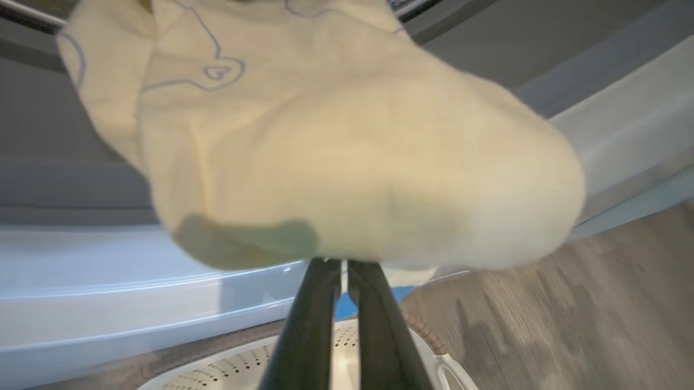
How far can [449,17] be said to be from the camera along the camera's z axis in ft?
0.387

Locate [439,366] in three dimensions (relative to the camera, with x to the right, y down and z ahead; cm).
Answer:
(8.5, 16.1, 23.2)

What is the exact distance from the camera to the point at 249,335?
0.732ft

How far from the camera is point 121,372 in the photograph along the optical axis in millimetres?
193

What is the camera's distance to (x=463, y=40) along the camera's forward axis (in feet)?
0.362

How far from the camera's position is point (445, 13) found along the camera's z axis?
0.120 metres

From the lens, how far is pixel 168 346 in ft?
0.657

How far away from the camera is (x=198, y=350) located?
0.671 ft

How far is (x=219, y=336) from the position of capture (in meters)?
0.214

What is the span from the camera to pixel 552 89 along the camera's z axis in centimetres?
8.8
